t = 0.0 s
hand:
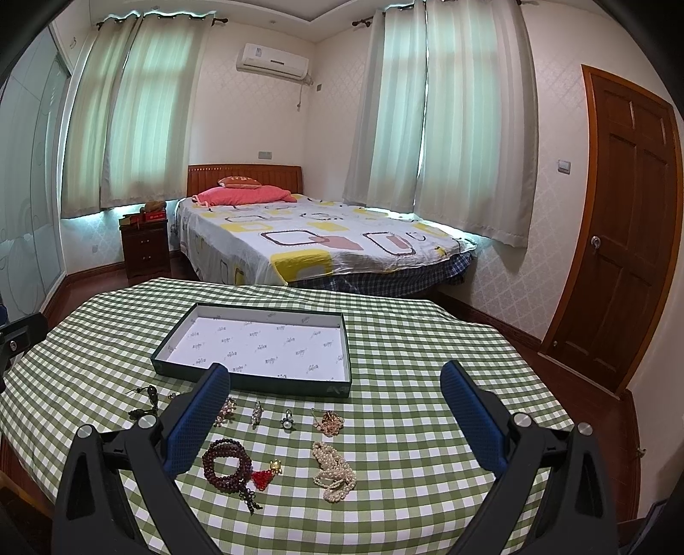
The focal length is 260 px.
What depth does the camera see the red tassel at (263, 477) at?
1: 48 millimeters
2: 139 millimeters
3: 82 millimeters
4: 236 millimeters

4

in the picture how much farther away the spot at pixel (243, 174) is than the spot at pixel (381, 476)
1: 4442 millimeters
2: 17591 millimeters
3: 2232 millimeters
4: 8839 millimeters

3

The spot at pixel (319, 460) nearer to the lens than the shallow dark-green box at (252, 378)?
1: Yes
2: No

1

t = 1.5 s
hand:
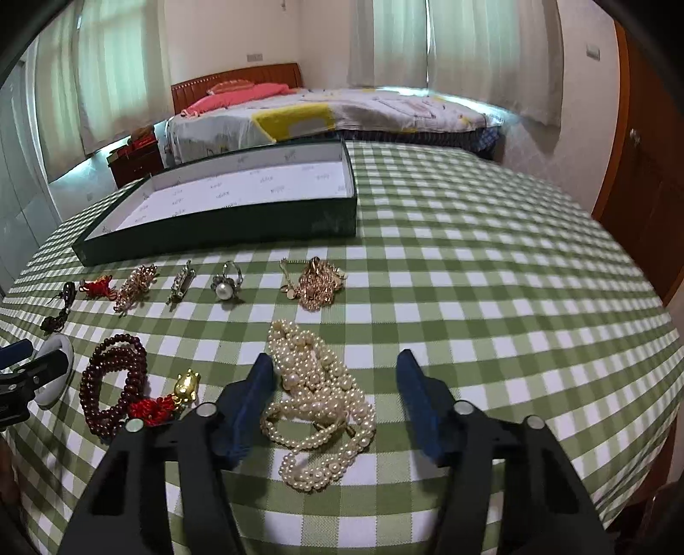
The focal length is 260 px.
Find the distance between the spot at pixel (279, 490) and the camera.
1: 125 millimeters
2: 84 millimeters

2

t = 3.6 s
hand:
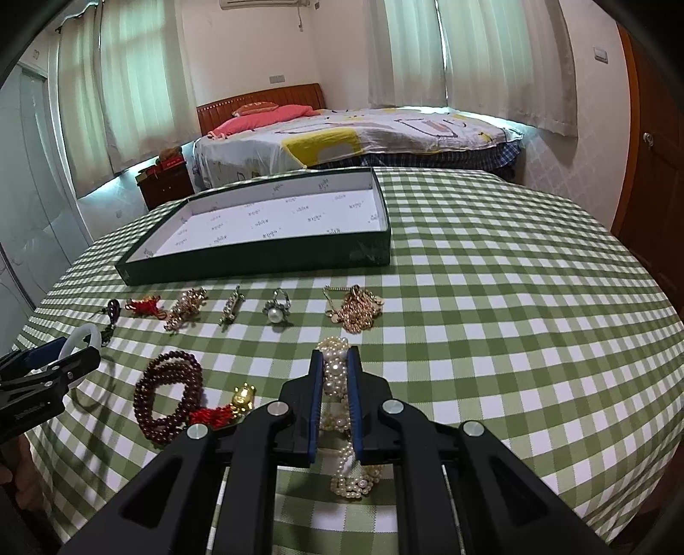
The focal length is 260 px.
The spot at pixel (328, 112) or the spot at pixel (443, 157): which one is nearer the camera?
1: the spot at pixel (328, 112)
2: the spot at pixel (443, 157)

2

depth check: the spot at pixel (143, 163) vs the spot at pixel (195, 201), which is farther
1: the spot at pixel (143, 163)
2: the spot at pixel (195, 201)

1

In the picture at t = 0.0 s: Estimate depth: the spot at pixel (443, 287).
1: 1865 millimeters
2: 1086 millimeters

1

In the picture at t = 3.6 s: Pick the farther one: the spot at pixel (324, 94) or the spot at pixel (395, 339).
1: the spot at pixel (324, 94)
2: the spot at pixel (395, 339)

1

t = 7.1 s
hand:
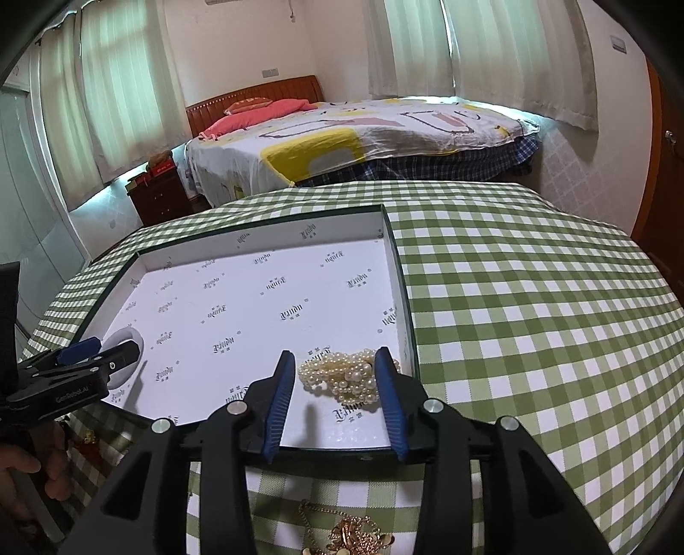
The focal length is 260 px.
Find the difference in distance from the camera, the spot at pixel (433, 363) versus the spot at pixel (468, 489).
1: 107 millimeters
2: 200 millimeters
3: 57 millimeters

1

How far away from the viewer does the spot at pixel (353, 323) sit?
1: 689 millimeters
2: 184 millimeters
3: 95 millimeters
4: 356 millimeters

2

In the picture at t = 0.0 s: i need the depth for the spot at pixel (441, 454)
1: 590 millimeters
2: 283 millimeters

2

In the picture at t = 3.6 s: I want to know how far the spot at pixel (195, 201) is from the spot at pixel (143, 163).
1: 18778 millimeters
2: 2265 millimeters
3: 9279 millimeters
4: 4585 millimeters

2

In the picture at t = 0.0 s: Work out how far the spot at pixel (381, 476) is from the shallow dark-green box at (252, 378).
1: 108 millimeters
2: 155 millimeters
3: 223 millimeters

3

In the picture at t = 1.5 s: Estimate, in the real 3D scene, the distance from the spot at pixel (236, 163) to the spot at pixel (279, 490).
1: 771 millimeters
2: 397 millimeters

2

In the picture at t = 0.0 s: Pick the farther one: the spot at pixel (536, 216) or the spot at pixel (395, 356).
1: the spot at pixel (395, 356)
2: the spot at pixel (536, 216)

2

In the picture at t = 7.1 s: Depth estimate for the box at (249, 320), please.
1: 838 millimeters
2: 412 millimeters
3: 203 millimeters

3

